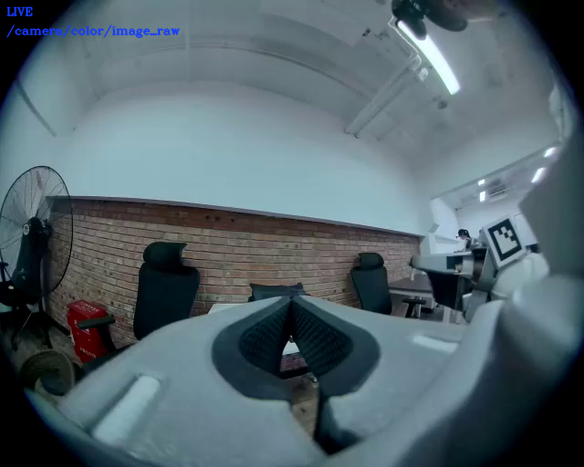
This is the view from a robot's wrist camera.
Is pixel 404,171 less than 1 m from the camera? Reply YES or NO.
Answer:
NO.
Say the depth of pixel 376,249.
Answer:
1.51 m.
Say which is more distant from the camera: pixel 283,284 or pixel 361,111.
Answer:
Pixel 361,111.
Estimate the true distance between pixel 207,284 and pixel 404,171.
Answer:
3.42 m.
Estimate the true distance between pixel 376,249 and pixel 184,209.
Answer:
1.97 m.
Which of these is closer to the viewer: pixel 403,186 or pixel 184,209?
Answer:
Pixel 184,209.
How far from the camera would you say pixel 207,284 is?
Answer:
0.84 m.
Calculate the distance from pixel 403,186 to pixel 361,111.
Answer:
1.42 m.
